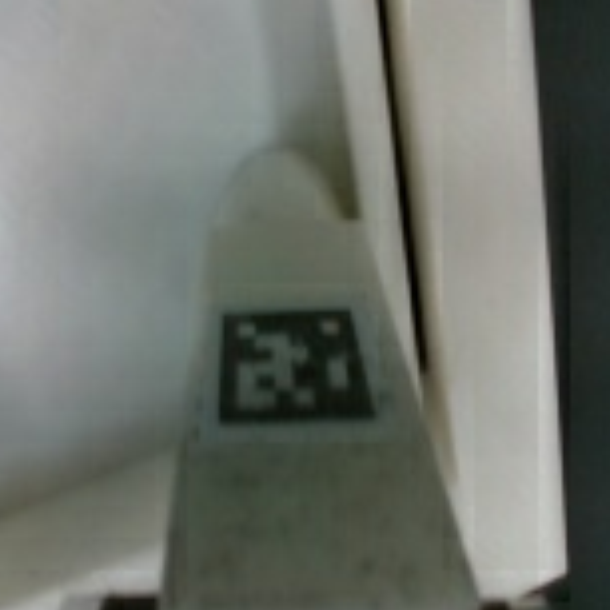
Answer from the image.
* **which nearer pixel (101,536) vs pixel (564,592):** Pixel (101,536).
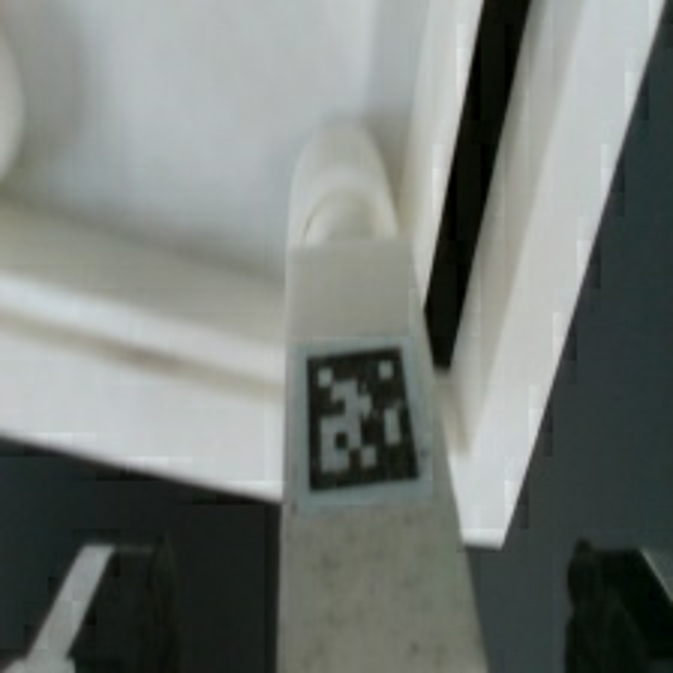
* **which nearer pixel (196,614) vs pixel (395,446):** Pixel (395,446).
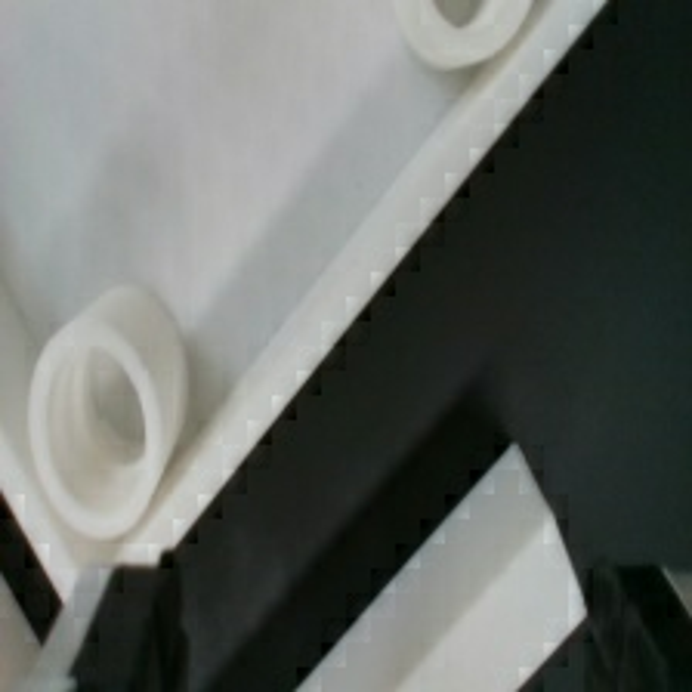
* **which nearer pixel (535,551) vs pixel (665,440):** Pixel (535,551).
